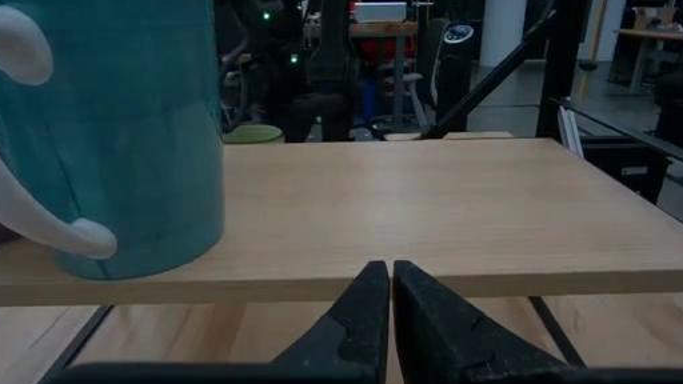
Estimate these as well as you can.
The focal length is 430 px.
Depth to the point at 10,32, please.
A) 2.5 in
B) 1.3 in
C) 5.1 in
C
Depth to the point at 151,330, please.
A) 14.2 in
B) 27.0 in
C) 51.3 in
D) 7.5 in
A
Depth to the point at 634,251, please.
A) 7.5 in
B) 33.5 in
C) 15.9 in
A
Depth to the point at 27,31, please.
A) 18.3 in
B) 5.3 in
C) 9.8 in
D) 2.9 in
B
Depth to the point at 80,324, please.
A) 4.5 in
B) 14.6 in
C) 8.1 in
B
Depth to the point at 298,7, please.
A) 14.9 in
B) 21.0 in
B
